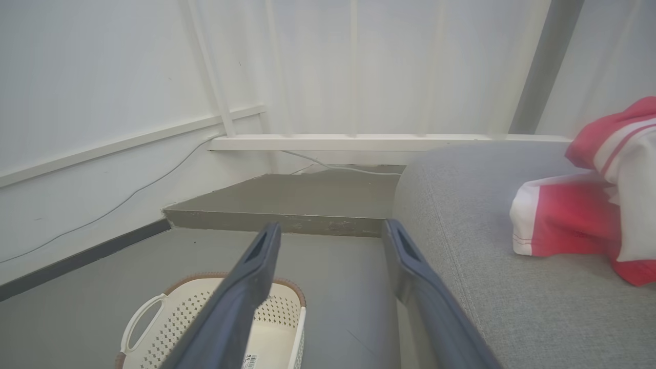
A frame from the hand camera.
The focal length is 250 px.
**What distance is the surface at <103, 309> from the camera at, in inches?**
I'd say 25.8 inches.

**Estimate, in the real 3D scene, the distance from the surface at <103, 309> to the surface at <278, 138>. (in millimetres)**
It's about 695 millimetres.

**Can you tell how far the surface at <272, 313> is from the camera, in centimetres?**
Close to 56.8 centimetres.

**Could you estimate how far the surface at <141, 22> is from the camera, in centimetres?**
62.1 centimetres.

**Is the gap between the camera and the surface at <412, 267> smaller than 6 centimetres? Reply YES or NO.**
NO

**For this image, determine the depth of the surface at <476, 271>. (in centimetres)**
About 26.5 centimetres from the camera.

